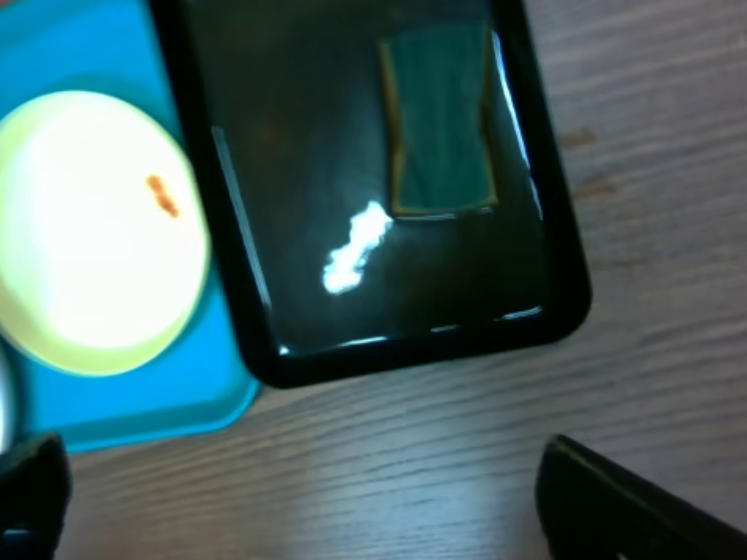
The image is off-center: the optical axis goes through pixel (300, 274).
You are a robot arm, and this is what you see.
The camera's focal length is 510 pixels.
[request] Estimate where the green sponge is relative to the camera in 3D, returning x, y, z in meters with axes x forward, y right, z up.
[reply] [0.261, 0.071, 0.079]
